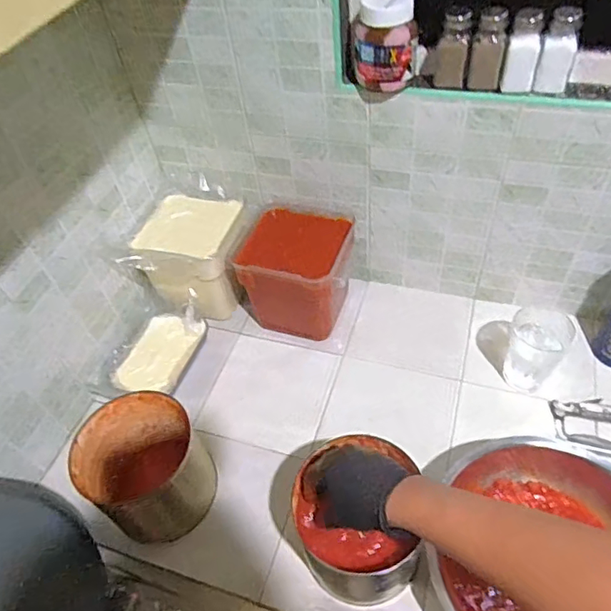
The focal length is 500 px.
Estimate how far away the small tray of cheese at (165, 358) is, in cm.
87.7
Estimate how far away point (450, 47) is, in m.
0.63
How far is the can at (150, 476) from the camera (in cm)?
71.2
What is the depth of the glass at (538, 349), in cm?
78.5
